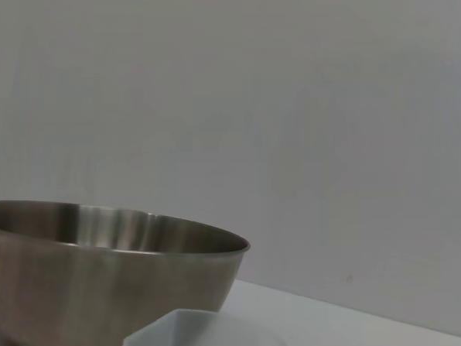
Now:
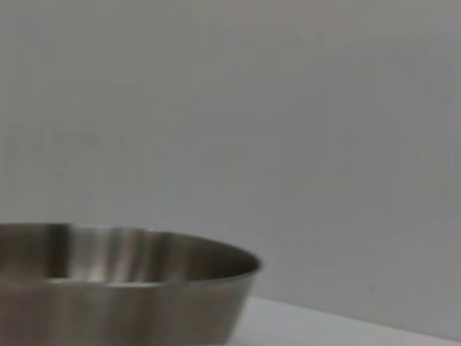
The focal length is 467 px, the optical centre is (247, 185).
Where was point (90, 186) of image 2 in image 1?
[94, 172]
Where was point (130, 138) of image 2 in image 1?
[133, 129]
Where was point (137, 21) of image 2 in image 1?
[144, 19]
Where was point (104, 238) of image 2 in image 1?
[108, 217]
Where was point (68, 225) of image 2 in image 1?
[77, 205]
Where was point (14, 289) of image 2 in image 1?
[37, 251]
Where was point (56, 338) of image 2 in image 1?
[71, 295]
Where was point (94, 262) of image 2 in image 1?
[99, 238]
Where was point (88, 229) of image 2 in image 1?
[95, 209]
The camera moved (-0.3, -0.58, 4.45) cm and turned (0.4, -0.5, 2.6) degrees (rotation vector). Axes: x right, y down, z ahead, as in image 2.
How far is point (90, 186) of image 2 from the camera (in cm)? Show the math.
Same point in image 1: (94, 172)
Lens distortion: small
Without the rotation = (94, 172) rotated by (-0.4, 0.5, -2.6) degrees = (98, 182)
Parallax in x = 98 - 90 = 8 px, too small to triangulate
Estimated depth ≈ 68.0 cm
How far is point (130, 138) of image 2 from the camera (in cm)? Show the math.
Same point in image 1: (133, 129)
Lens distortion: small
Without the rotation = (133, 129) rotated by (-0.4, 0.5, -2.6) degrees = (135, 138)
Parallax in x = 135 - 130 = 5 px, too small to triangulate
Estimated depth ≈ 65.3 cm
